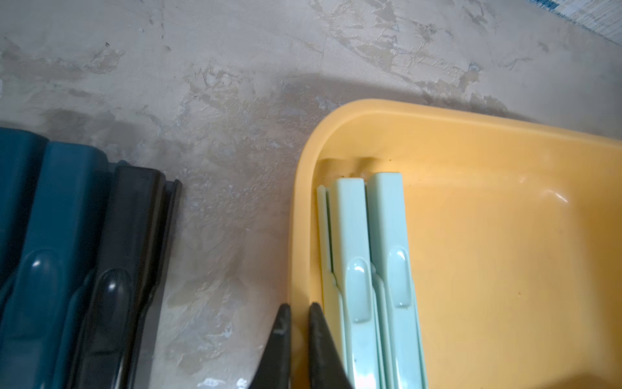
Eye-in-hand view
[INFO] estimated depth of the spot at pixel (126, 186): 0.111 m
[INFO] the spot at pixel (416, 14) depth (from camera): 0.239 m
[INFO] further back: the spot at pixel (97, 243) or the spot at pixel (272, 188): the spot at pixel (272, 188)
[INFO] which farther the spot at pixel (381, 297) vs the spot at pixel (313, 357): the spot at pixel (381, 297)
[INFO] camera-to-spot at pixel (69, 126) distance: 0.137 m
